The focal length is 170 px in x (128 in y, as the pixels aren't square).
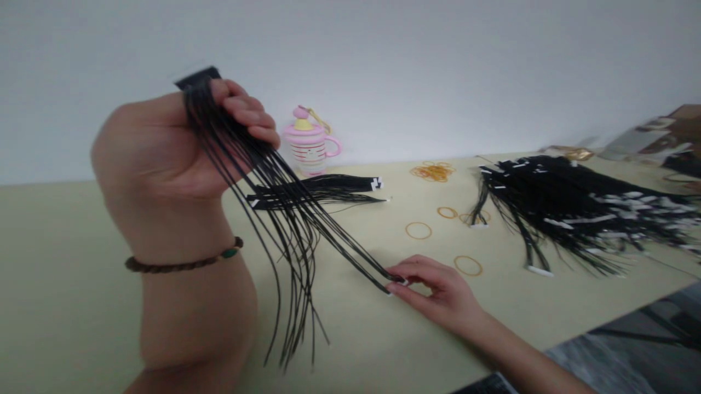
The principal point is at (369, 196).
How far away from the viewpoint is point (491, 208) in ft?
1.403

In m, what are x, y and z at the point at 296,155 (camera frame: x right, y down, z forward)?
(-0.190, -0.142, 0.450)

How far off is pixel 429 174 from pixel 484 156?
0.367 meters

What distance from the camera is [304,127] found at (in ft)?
1.315

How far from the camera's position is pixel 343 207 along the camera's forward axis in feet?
1.266

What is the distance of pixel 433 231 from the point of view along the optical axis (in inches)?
14.05

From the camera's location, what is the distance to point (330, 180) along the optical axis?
48.3 cm

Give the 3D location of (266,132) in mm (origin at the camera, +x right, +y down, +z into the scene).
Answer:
(-70, -58, 117)

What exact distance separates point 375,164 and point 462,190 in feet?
0.966

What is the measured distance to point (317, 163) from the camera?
470 mm

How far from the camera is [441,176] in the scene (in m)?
0.554

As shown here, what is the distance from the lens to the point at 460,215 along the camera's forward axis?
1.311 feet

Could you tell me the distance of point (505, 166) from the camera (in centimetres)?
56.0

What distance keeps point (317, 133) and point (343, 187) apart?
18.6 cm

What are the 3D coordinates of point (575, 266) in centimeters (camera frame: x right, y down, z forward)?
(35.6, 16.2, 30.1)

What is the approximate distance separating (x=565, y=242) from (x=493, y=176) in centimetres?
28.4
